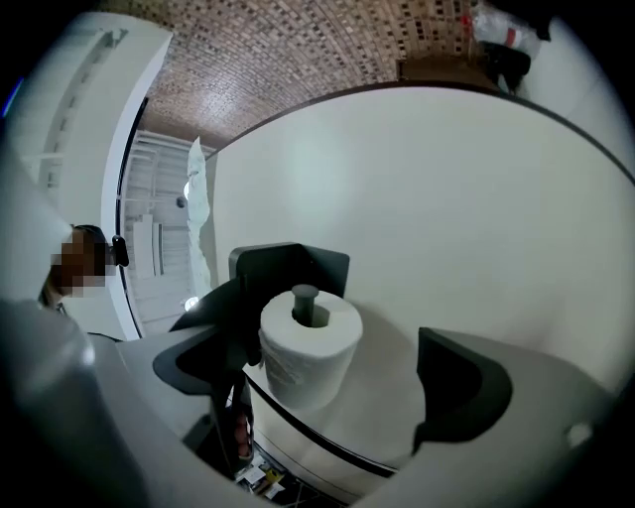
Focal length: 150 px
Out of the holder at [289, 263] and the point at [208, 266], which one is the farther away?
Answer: The point at [208, 266].
